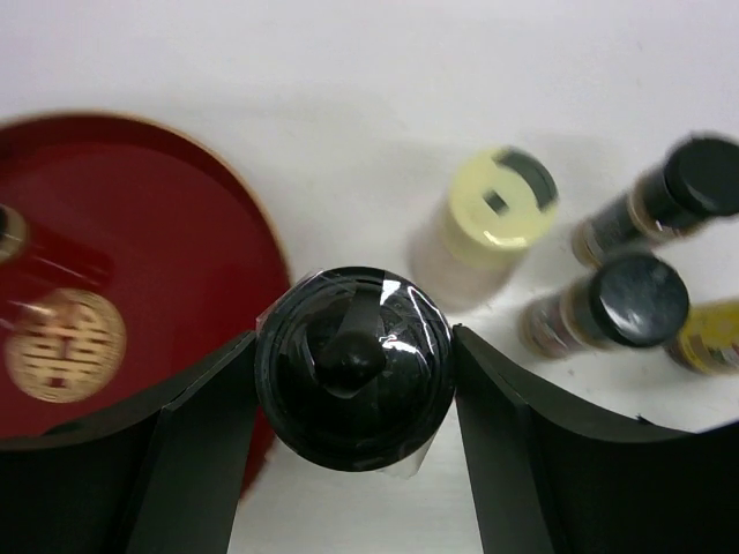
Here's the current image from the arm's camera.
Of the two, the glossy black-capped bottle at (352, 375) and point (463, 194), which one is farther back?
Point (463, 194) sits farther back.
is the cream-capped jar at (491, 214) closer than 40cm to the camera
yep
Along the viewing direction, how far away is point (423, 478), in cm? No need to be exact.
27cm or so.
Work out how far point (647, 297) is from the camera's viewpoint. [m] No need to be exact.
It's 0.18m away.
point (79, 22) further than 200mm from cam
yep
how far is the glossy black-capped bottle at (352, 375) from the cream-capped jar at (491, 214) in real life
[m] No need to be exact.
About 0.11m apart.
